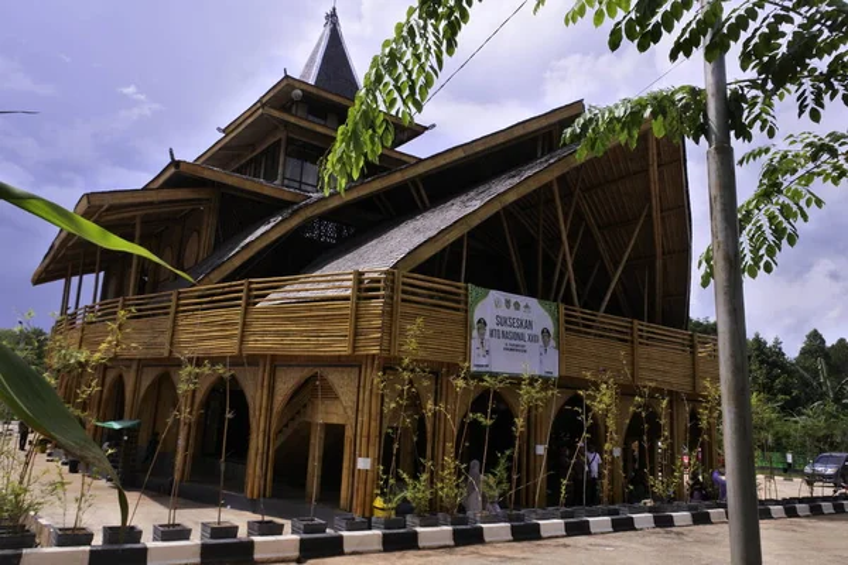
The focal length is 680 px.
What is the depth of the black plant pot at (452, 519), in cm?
895.3
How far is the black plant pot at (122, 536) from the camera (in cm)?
662.5
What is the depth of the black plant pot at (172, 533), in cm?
703.1
